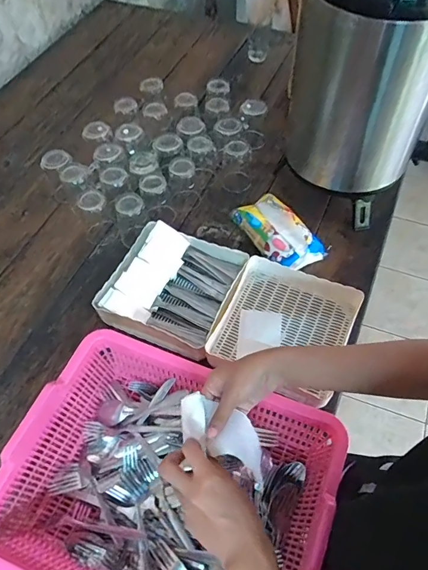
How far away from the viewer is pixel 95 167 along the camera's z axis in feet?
2.83

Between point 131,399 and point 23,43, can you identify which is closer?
point 131,399

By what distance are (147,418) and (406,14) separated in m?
0.65

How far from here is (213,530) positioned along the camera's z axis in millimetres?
351

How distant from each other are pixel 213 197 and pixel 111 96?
0.56 meters

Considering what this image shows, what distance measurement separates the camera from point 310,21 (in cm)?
61.7

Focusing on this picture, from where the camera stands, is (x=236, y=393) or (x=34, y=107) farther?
(x=34, y=107)

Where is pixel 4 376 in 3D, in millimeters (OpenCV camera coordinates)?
(-353, 160, 671)

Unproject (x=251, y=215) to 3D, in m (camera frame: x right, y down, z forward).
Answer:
(0.073, -0.131, 0.792)

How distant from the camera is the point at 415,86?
63.9 centimetres

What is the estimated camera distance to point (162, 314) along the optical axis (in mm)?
710

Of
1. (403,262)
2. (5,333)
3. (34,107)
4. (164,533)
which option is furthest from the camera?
(403,262)

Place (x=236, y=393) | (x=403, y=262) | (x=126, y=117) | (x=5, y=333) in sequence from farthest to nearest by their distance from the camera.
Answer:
1. (x=403, y=262)
2. (x=126, y=117)
3. (x=5, y=333)
4. (x=236, y=393)

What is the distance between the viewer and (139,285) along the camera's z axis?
71.5cm

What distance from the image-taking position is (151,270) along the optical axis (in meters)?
0.73

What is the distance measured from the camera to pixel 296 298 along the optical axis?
0.73 meters

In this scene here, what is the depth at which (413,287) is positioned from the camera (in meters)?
1.56

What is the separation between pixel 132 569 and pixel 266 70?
1223 millimetres

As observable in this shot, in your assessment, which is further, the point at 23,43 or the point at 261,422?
the point at 23,43

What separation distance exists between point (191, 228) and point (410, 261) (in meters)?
1.12

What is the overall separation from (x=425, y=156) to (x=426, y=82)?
0.16m

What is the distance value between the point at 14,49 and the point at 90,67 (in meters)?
0.21

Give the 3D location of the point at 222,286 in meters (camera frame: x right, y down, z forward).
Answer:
(0.017, 0.008, 0.735)
